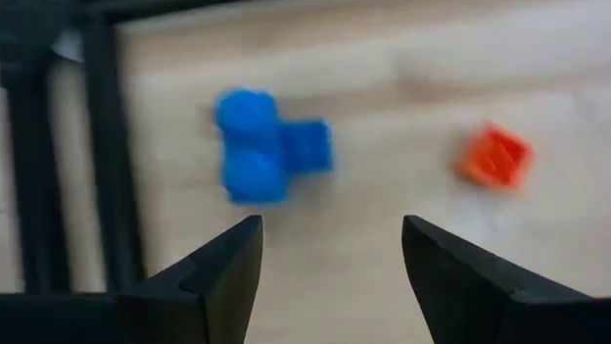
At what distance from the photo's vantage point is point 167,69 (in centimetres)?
22.9

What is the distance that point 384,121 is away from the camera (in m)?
0.220

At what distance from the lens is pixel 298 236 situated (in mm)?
218

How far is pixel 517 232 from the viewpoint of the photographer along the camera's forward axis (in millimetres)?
212

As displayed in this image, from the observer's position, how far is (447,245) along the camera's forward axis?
0.081 metres

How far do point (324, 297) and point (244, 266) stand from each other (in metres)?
0.150

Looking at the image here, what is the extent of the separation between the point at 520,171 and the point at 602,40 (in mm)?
117

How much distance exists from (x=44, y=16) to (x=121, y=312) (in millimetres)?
263

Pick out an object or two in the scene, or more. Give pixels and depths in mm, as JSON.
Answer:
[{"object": "blue block", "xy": [265, 144], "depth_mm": 169}, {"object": "tiny orange block", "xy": [493, 158], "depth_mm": 194}]

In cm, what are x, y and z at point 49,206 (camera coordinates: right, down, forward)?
(-17.1, 2.3, 21.0)

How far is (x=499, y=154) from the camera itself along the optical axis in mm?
194

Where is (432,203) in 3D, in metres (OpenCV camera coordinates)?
(0.087, 0.021, 0.215)

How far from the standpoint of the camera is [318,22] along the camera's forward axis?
226 mm

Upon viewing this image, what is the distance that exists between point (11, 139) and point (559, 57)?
375 mm

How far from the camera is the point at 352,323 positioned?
0.213m
